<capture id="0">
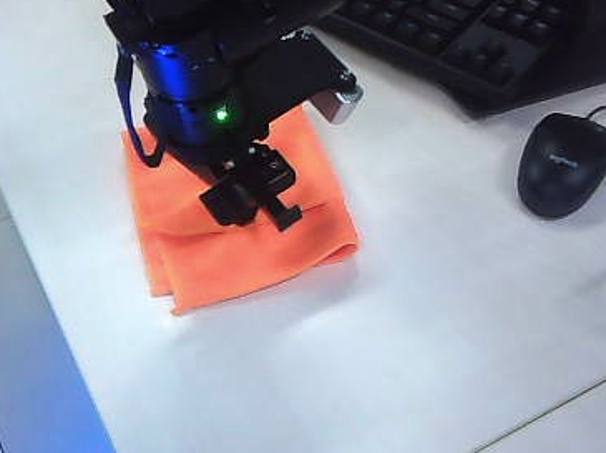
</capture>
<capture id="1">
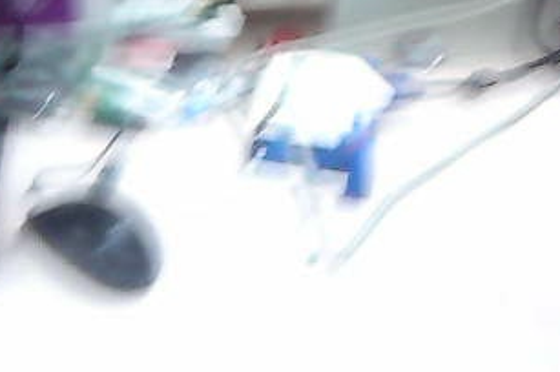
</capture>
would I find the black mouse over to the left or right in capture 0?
Right
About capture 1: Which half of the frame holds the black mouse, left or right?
Left
